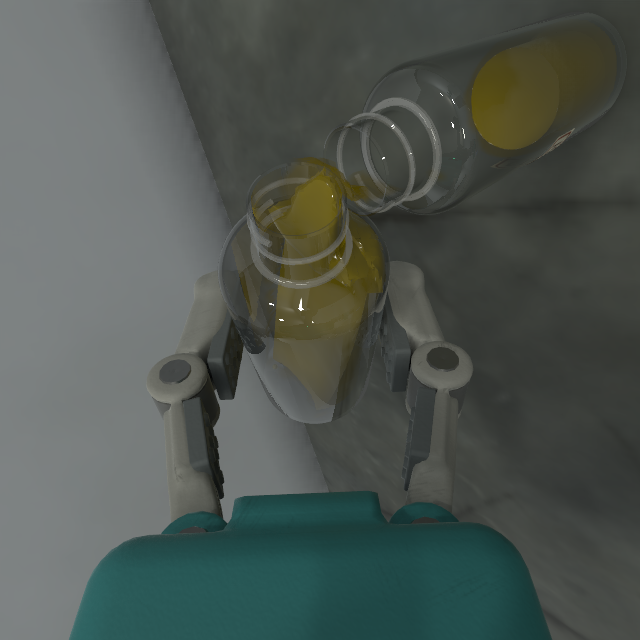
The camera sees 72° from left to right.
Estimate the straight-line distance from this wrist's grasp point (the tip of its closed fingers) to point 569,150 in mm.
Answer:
93

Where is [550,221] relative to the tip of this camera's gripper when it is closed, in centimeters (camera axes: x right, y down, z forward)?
(8.0, -3.0, 2.9)

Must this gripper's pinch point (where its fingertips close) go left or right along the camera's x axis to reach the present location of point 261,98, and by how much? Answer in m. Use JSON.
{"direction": "left", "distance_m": 0.028}

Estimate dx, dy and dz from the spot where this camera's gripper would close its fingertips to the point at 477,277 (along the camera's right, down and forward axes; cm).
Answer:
(6.8, -1.5, 6.3)

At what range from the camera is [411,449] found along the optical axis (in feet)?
0.262

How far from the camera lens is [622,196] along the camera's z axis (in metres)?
0.129

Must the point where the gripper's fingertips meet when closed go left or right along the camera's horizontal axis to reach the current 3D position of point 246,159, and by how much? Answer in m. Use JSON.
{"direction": "left", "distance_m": 0.043}

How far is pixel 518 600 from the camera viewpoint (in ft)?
0.166

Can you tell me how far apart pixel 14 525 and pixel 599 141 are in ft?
1.272

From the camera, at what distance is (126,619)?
50mm

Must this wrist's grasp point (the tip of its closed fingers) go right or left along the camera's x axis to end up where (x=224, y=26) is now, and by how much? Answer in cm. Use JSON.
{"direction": "left", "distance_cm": 4.7}

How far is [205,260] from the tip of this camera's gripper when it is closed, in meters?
0.247

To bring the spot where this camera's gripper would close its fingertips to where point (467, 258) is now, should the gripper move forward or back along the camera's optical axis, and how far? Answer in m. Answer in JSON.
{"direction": "forward", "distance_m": 0.062}

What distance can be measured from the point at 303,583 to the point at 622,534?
7.95 inches

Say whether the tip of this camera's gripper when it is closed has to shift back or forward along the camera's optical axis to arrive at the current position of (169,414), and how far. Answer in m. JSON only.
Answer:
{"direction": "back", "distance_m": 0.030}

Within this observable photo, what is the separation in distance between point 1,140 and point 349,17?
8.37 inches

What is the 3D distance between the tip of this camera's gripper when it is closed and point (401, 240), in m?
0.101

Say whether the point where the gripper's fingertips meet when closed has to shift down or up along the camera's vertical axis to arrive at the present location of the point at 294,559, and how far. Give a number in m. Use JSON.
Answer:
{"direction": "down", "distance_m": 0.032}

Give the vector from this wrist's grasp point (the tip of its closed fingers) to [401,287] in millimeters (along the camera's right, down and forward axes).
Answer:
(23, -6, -8)

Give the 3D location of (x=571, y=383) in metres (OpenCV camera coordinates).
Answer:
(0.099, 0.025, 0.174)
